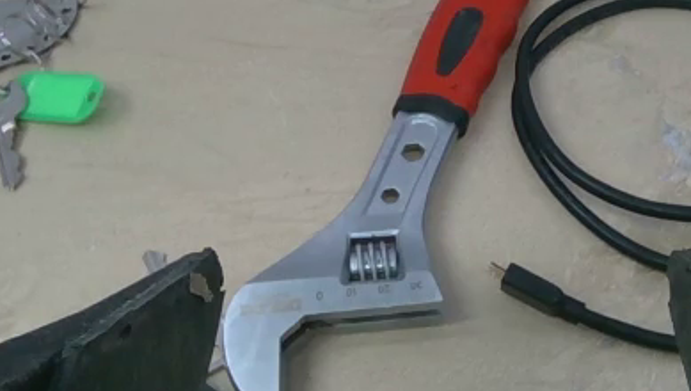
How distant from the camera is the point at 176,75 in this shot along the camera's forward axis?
0.332 meters

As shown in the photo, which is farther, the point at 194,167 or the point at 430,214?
the point at 194,167

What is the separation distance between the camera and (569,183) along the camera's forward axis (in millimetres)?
274

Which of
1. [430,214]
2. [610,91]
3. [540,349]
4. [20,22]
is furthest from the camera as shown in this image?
[20,22]

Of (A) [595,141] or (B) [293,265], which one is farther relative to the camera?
(A) [595,141]

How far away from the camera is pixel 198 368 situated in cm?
14.1

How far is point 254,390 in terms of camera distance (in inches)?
9.16

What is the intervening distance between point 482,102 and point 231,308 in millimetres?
125

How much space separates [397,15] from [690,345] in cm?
23.6

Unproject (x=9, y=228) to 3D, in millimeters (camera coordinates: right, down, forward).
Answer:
(-118, 11, 295)

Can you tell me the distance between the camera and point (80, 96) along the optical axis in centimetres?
31.6

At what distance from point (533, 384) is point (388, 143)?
0.100 metres

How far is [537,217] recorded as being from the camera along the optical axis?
26.8 centimetres

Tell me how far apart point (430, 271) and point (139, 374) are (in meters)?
0.143

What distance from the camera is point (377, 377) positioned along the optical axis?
0.798ft

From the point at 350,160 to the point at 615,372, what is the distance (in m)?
0.121

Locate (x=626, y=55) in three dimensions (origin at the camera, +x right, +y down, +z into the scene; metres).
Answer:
(0.118, -0.058, 0.308)

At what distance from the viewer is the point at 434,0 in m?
0.341

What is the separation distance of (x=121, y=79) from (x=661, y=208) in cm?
22.2

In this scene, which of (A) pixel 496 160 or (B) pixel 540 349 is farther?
(A) pixel 496 160

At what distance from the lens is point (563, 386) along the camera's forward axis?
233mm

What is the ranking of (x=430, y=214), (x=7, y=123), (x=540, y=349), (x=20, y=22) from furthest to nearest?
(x=20, y=22) → (x=7, y=123) → (x=430, y=214) → (x=540, y=349)

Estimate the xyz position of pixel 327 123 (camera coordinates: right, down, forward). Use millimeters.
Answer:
(-6, -29, 306)
